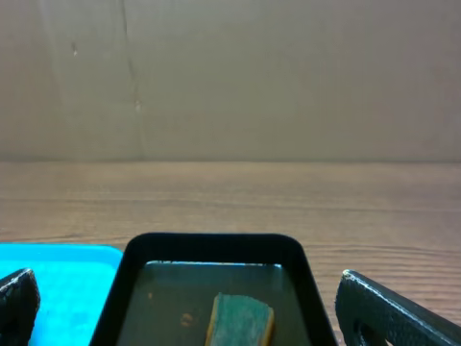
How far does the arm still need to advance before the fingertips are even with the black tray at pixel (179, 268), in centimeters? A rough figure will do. 21cm ahead.
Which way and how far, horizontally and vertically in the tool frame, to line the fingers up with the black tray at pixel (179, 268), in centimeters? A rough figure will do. Move the gripper 1cm to the left and 18cm down.
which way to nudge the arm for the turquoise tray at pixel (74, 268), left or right Easy: left.
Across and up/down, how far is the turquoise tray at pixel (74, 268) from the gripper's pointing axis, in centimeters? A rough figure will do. Go 13cm to the left and 18cm down.
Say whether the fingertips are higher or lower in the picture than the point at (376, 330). The fingertips are higher in the picture.
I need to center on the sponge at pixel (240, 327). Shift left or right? Looks like right.
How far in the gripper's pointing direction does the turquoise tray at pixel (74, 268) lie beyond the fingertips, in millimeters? Approximately 213mm.
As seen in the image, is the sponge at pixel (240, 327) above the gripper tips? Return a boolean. False.
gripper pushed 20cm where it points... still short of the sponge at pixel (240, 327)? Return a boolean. False
